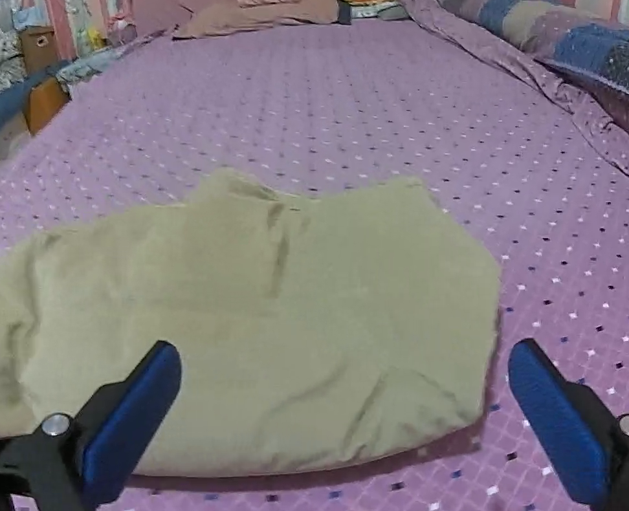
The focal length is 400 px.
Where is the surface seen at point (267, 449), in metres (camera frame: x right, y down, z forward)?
(-0.033, 0.129, 0.242)

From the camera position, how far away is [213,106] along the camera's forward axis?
84.1 centimetres

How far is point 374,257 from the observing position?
11.74 inches

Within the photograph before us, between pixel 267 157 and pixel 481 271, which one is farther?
pixel 267 157

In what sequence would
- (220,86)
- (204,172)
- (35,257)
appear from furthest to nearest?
(220,86)
(204,172)
(35,257)

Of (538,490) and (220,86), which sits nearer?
(538,490)

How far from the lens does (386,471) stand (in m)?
0.29

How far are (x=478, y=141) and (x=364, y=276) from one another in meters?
0.48

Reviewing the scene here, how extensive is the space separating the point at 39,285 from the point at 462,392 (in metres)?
0.36

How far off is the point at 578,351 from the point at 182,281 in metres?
0.38

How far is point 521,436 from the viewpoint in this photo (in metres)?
0.29

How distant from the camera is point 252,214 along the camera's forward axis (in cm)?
32.9

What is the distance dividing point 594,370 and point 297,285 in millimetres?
305

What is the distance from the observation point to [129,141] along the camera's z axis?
76.7 cm

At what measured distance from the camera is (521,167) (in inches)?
22.52

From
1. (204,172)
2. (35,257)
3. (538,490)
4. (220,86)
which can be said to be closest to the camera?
(538,490)

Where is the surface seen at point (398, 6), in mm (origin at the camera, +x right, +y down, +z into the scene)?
(333, -1023, 1383)

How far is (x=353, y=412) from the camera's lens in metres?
0.25

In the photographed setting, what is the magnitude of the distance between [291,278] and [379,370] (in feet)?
0.30

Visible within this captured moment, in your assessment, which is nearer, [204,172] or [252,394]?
[252,394]

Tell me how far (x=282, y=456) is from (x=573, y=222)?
0.48m

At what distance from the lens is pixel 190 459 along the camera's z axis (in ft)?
0.81

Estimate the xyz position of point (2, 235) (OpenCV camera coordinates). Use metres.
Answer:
(-0.566, -0.022, 0.556)
